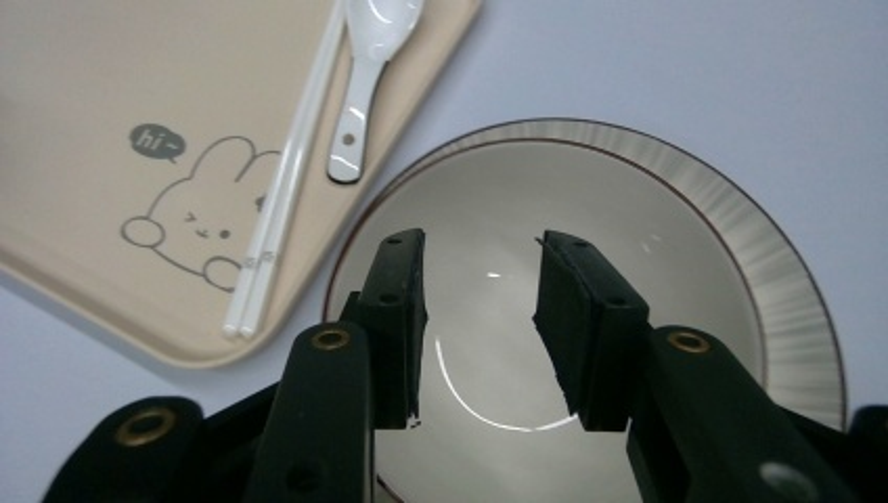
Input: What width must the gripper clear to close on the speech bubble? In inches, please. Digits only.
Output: 0.7
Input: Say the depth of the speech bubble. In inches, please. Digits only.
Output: 9.1
